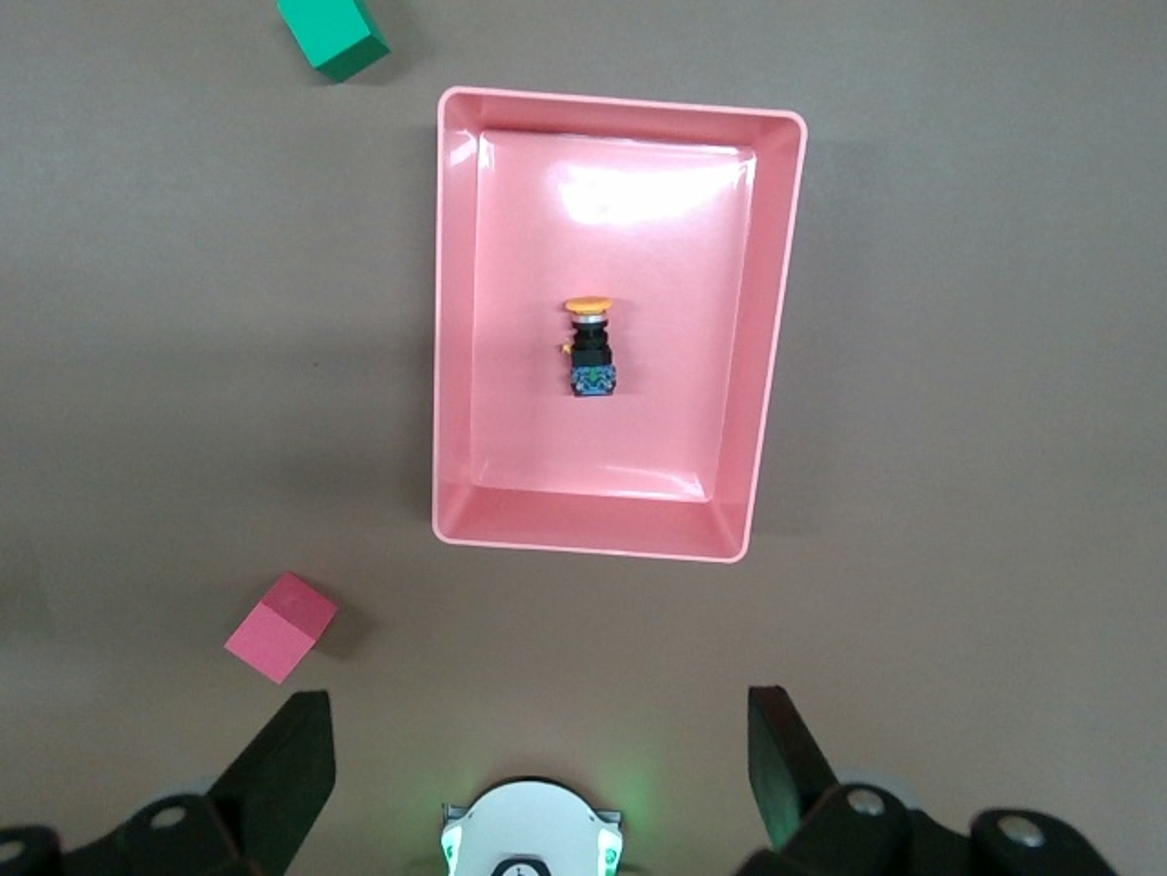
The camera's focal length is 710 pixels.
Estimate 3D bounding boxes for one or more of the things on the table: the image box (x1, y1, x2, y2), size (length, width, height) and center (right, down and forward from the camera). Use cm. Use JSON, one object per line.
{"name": "pink plastic tray", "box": [434, 88, 806, 562], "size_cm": [32.6, 24.8, 8.4], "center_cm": [1.6, -8.1, 55.4]}

